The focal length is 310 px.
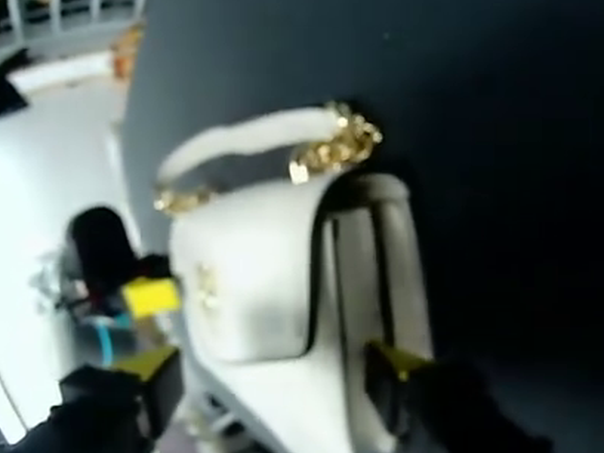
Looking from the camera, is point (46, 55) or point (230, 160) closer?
point (230, 160)

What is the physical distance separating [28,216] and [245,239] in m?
2.828

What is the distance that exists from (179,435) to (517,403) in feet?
10.239

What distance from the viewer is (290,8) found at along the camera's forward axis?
13.3cm

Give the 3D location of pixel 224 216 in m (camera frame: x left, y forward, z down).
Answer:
(0.034, 0.137, -0.004)

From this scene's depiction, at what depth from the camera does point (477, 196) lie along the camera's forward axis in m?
0.093

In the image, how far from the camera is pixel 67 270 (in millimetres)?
278

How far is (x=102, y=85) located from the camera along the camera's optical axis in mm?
2387

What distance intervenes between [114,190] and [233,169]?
8.817 feet

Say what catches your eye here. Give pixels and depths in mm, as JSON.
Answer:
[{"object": "bag", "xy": [252, 274], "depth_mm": 118}]

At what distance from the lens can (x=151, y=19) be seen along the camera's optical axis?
31.2cm

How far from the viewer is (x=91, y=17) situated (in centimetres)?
230.9

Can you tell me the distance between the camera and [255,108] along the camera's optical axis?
184 millimetres

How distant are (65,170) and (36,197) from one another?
0.358 metres

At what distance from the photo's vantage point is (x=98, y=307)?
268mm

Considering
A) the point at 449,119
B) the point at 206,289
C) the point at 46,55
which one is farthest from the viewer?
the point at 46,55

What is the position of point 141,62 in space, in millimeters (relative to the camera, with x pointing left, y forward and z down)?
(240, 391, -254)

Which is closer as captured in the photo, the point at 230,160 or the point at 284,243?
the point at 284,243
